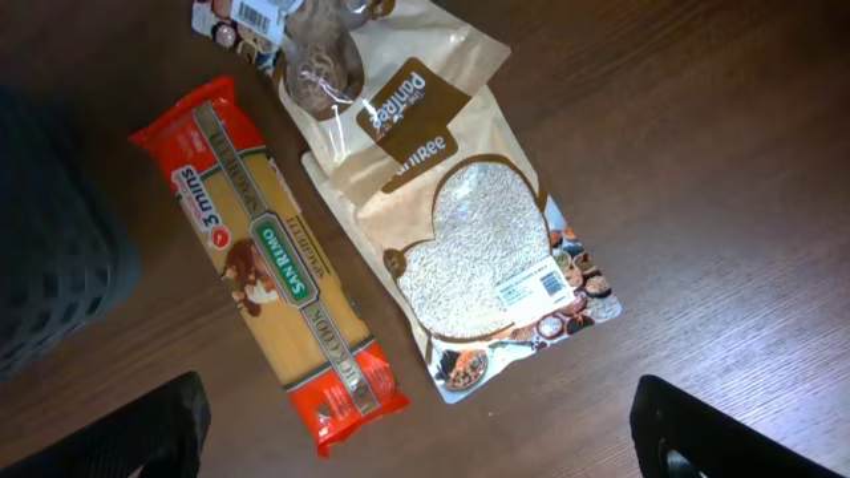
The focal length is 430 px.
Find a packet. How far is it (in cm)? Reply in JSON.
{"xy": [202, 141], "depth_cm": 34.2}
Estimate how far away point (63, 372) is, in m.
0.40
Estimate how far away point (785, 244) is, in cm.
32.3
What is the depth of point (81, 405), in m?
0.40
